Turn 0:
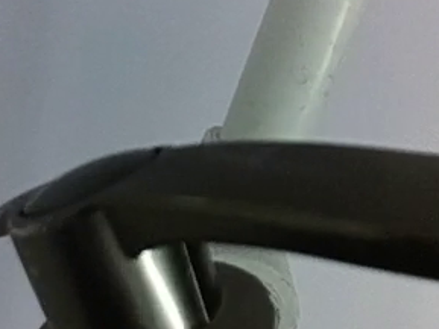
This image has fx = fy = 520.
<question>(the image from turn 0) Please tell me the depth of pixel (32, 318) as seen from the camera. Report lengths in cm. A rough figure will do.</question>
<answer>About 53 centimetres.</answer>
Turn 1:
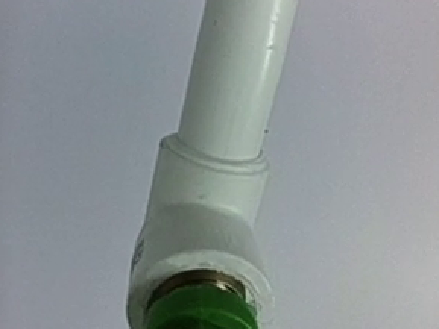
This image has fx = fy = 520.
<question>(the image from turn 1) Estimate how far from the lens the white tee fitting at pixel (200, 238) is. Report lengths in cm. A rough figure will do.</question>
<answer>About 13 centimetres.</answer>
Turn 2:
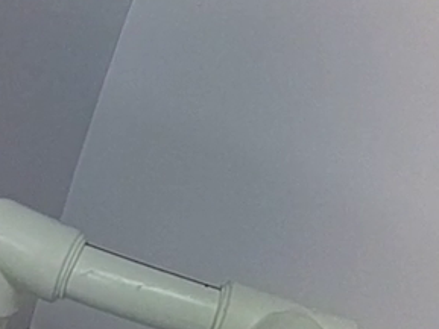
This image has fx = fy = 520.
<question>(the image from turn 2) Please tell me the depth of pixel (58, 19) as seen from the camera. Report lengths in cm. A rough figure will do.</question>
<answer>About 59 centimetres.</answer>
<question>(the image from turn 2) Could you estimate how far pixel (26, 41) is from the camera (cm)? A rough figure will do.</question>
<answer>About 55 centimetres.</answer>
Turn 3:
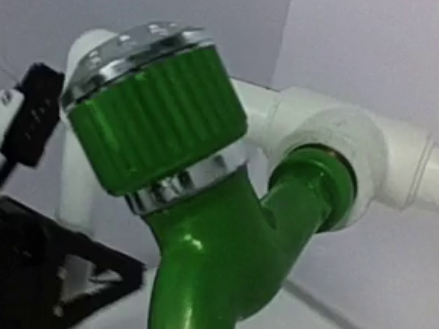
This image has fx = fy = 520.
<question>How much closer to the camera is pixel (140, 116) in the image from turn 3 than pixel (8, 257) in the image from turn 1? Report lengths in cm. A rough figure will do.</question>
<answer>43 centimetres.</answer>
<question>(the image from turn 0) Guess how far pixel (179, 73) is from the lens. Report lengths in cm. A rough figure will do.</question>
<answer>About 53 centimetres.</answer>
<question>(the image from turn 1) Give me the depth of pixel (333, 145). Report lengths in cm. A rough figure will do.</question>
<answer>About 66 centimetres.</answer>
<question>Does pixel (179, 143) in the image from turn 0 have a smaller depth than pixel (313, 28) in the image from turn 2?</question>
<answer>Yep.</answer>
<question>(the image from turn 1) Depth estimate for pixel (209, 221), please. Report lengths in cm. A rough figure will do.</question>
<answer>About 14 centimetres.</answer>
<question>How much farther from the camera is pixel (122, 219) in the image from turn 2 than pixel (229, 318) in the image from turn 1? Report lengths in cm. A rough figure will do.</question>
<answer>61 centimetres.</answer>
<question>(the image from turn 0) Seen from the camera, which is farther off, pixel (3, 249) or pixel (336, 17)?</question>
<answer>Pixel (3, 249).</answer>
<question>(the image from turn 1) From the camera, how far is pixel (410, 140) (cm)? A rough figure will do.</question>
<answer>About 69 centimetres.</answer>
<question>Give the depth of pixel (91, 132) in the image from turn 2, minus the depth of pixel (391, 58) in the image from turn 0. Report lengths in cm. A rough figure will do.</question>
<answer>18 centimetres.</answer>
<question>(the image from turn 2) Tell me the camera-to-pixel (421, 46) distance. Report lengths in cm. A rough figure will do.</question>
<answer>About 61 centimetres.</answer>
